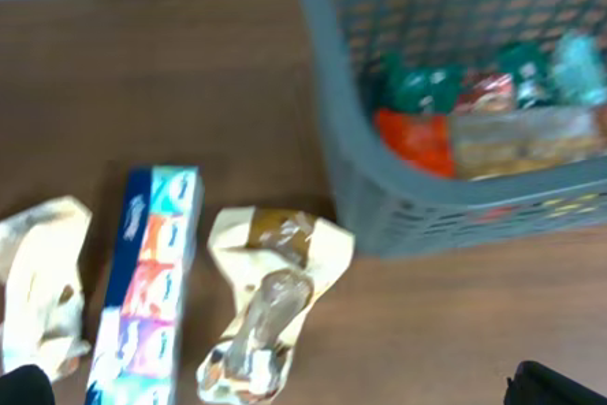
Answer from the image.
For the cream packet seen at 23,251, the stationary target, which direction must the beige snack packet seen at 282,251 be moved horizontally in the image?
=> Left
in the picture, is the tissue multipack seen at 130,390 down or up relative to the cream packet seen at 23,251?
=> Down
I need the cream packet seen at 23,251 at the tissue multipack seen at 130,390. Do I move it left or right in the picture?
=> Right
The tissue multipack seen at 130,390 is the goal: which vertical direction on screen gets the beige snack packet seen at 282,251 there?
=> Down
